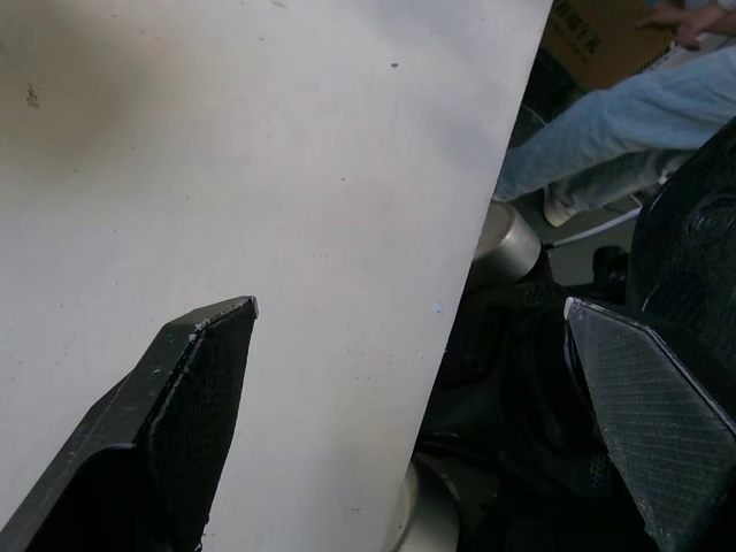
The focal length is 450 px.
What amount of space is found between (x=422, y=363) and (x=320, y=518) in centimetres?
7.2

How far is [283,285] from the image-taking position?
174 mm

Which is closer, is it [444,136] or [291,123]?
[291,123]

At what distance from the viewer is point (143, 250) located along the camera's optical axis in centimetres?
15.4

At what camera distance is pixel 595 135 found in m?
0.899

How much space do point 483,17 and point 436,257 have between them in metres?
0.194

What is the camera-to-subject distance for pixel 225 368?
3.29 inches

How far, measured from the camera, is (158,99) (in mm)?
176

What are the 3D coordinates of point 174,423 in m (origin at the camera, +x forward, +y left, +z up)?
(0.063, 0.027, -0.021)

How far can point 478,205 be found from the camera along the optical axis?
243mm

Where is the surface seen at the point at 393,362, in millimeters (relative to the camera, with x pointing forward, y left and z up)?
(186, -10, -36)

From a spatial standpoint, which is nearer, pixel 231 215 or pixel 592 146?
pixel 231 215

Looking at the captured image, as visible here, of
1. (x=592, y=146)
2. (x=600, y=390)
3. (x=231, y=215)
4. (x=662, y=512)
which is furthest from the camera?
(x=592, y=146)

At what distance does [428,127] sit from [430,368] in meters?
0.131

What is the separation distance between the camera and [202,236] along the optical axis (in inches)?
6.57

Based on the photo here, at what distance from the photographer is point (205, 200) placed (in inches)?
6.74

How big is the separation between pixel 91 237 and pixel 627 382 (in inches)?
6.16

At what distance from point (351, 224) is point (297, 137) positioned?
47 millimetres

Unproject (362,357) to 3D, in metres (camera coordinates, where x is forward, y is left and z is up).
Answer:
(0.181, 0.002, -0.033)

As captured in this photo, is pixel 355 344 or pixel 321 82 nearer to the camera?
pixel 355 344

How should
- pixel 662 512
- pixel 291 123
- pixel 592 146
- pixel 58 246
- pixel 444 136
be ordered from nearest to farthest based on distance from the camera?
pixel 662 512 < pixel 58 246 < pixel 291 123 < pixel 444 136 < pixel 592 146

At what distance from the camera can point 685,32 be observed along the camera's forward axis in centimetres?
89.3

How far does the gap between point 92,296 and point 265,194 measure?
0.074m
